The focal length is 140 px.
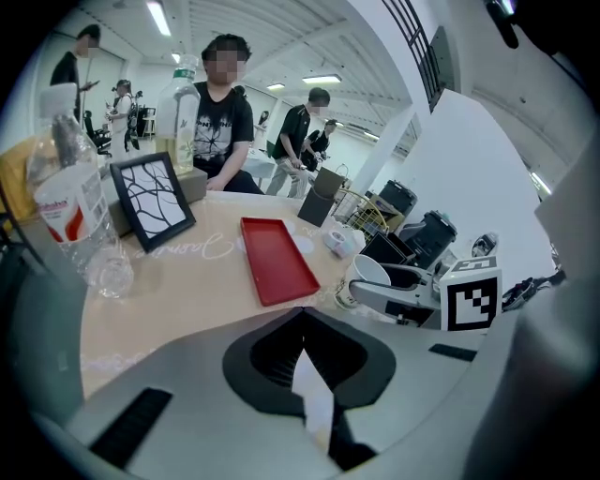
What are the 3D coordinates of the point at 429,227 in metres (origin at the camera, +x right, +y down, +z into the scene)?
(1.890, -0.170, 1.650)

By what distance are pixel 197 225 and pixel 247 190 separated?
49.5 cm

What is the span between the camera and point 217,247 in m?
0.227

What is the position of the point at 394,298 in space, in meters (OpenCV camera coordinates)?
(0.110, 0.071, 0.143)

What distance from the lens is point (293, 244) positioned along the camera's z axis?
0.977ft

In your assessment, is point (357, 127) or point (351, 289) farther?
point (357, 127)

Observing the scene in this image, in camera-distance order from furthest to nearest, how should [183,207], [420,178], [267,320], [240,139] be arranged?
[420,178], [240,139], [183,207], [267,320]

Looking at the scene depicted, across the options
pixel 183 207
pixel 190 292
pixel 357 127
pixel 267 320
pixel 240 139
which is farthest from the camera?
pixel 357 127

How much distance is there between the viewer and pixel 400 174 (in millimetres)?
2338

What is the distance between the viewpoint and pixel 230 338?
0.200ft

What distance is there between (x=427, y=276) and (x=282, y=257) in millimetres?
255

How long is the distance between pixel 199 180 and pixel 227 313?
0.930ft

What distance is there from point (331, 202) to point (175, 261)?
0.383 metres

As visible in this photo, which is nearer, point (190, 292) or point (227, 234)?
point (190, 292)

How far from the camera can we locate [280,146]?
4.687ft

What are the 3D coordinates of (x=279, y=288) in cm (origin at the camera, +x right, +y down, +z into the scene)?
(-3.3, 7.9, 21.7)

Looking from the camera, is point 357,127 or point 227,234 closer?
point 227,234

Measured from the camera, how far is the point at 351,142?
3950 mm

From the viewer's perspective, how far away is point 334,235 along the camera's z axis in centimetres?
38.8

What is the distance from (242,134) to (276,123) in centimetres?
487.4

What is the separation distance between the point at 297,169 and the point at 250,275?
1.476 metres

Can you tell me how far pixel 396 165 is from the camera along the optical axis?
3.260 m

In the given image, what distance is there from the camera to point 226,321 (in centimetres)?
15.1
